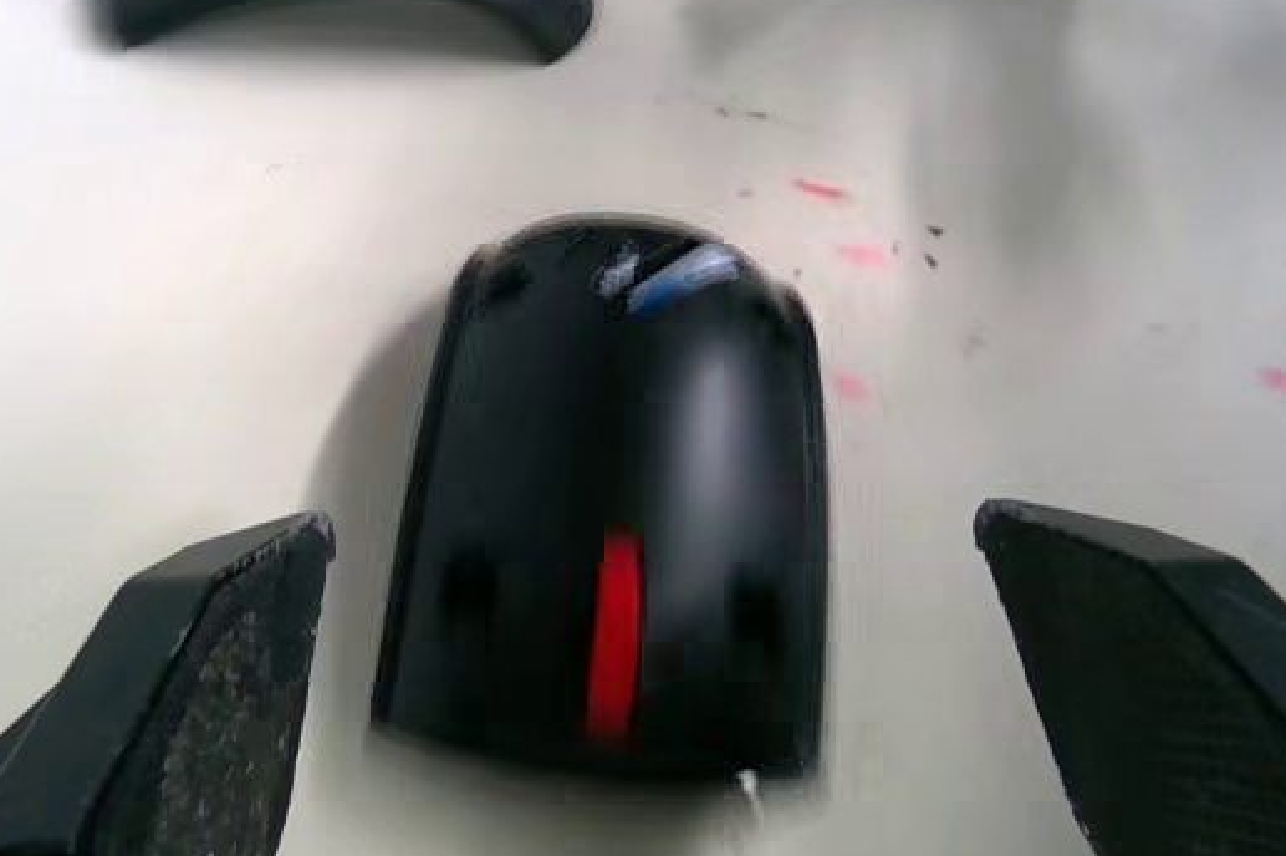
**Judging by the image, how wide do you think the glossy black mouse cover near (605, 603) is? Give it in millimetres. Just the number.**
61

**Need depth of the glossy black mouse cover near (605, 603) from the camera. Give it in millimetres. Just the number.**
120

